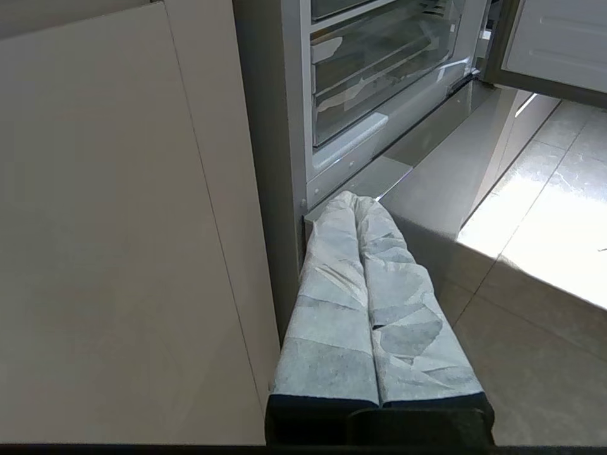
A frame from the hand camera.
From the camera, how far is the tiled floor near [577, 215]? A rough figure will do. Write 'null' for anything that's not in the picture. 59 in.
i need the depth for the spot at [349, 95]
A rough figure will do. 24 in.
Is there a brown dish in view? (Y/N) N.
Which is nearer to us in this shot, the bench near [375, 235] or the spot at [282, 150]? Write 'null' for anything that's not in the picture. null
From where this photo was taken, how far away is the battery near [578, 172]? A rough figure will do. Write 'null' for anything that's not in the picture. null
